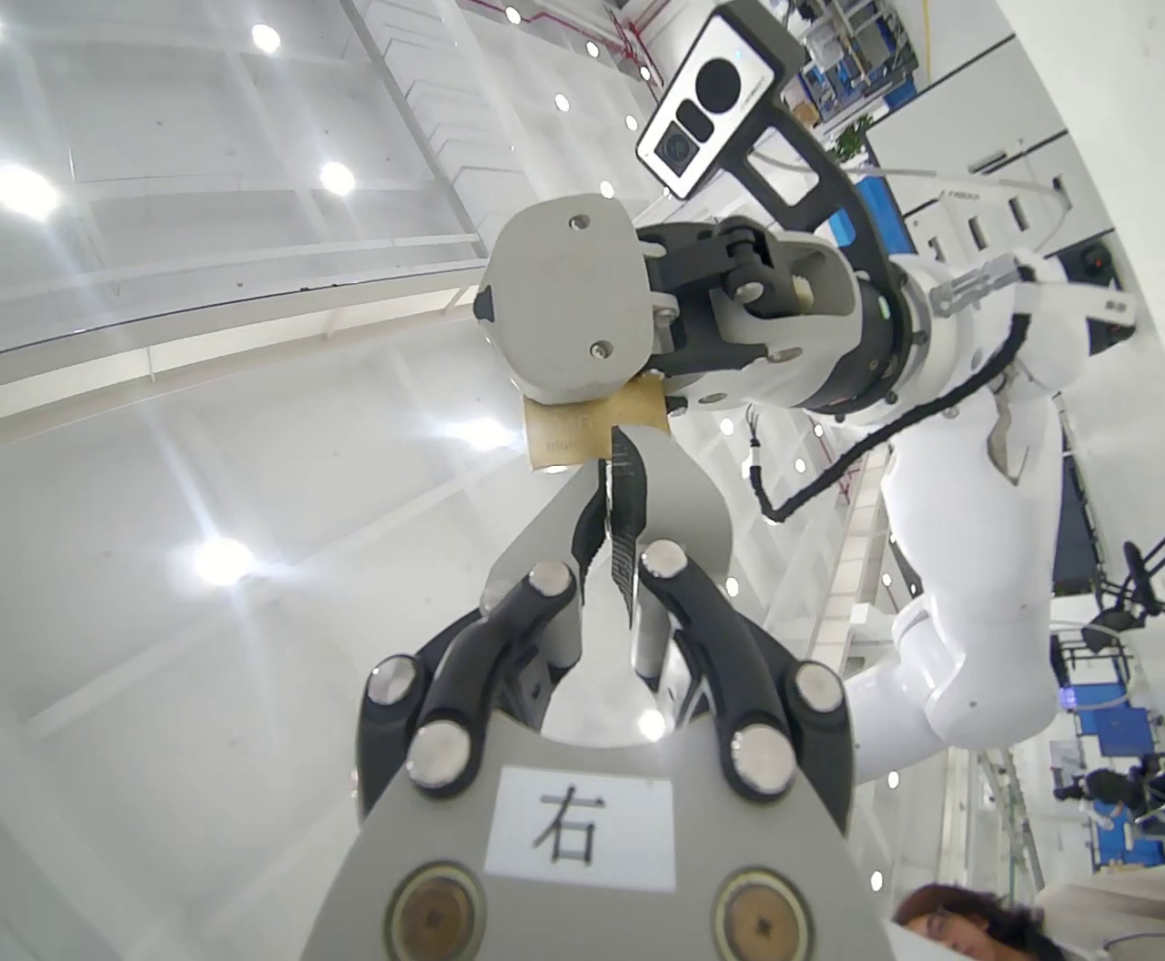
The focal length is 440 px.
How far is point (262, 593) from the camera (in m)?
2.822
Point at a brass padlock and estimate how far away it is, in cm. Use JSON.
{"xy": [592, 430], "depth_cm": 12.6}
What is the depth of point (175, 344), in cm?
241.7
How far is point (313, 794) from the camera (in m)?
2.641
